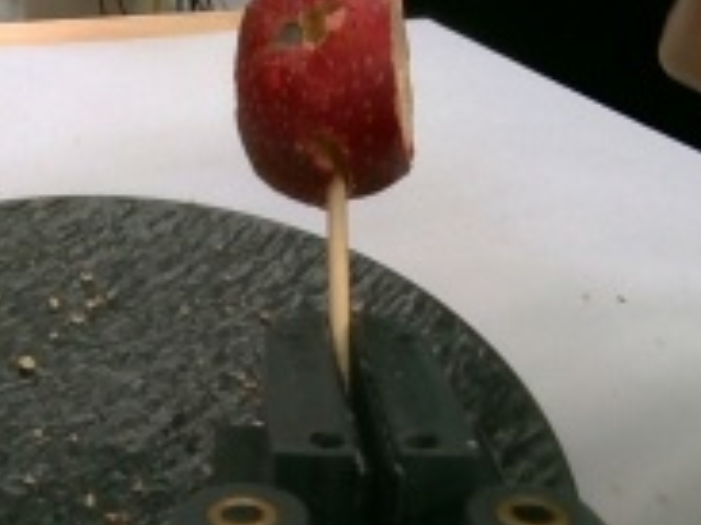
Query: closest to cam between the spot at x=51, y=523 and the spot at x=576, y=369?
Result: the spot at x=51, y=523
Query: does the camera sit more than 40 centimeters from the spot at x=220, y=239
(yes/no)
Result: no
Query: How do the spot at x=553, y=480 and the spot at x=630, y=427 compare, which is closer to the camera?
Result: the spot at x=553, y=480
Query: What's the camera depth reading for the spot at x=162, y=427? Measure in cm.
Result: 20.6 centimeters
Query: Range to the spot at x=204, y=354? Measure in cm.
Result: 23.3 centimeters
